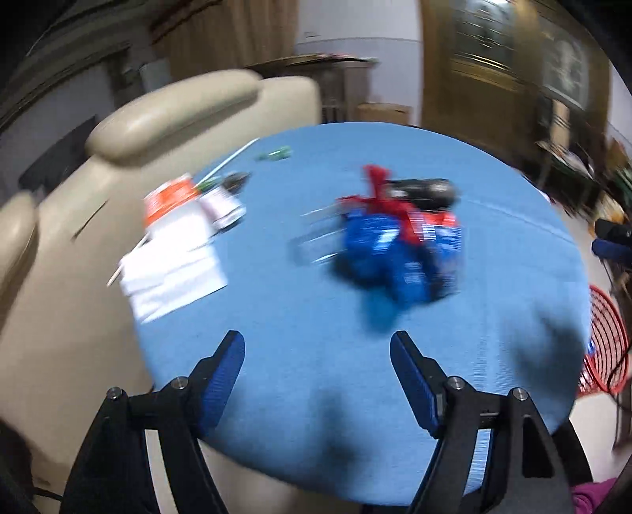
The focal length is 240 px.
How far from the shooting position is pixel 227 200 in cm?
37.8

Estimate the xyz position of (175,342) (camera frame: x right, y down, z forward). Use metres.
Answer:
(-0.156, 0.080, 0.231)

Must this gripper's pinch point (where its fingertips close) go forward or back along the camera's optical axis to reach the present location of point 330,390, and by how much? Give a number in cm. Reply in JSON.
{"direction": "forward", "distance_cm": 6.0}

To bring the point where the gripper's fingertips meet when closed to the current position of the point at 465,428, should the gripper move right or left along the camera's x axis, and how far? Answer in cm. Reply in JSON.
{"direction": "right", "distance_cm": 4.3}

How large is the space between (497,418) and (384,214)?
0.222 meters

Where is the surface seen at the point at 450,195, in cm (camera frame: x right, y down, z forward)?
(20.1, -11.3, 30.7)

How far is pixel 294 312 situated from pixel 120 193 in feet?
1.549

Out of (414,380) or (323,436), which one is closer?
(414,380)

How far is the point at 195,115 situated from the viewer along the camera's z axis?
0.447 meters

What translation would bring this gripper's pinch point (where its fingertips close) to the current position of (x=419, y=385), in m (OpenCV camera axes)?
(0.038, 0.007, -0.055)

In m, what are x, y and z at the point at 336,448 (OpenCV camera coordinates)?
(0.017, 0.141, 0.155)

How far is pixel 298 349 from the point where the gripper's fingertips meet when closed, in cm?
9.8

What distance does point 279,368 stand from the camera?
208 mm

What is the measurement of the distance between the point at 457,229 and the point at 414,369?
21.9 cm

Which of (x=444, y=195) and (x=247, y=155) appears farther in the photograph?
(x=247, y=155)

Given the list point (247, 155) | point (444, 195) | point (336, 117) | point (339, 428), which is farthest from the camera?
point (336, 117)

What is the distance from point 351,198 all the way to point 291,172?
21.0cm

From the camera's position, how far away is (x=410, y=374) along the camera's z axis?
85mm

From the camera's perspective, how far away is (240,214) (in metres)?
0.355

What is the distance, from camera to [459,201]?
13.97 inches

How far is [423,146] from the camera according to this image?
1.746 ft

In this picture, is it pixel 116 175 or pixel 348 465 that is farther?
pixel 116 175

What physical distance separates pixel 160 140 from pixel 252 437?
0.585 m

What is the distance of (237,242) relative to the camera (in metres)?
0.331

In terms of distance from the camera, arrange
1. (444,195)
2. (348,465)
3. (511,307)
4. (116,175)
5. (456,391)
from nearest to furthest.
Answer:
(456,391) → (348,465) → (511,307) → (444,195) → (116,175)

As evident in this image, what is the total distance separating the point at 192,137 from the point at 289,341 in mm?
560

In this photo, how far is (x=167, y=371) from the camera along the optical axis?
0.208 metres
